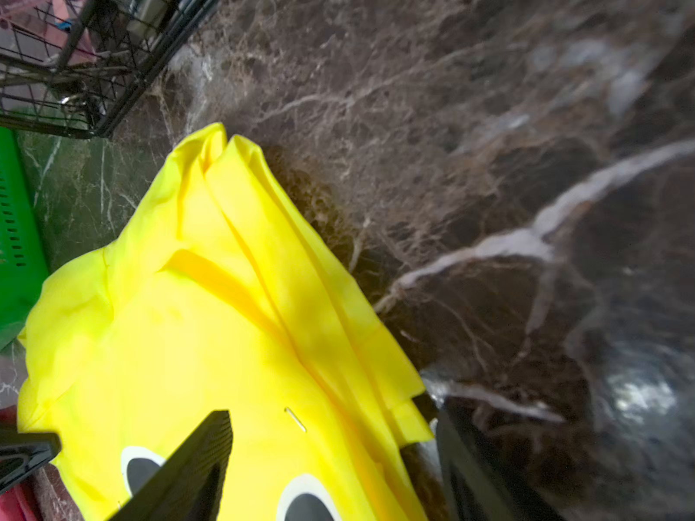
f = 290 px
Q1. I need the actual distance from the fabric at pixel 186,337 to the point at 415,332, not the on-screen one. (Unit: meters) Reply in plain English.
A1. It's about 0.102 meters.

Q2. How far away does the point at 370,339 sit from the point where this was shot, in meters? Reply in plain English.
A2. Estimated at 0.105 meters.

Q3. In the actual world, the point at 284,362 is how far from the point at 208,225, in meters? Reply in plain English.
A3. Looks like 0.063 meters.

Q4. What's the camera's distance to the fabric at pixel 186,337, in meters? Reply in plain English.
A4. Depth: 0.130 meters.

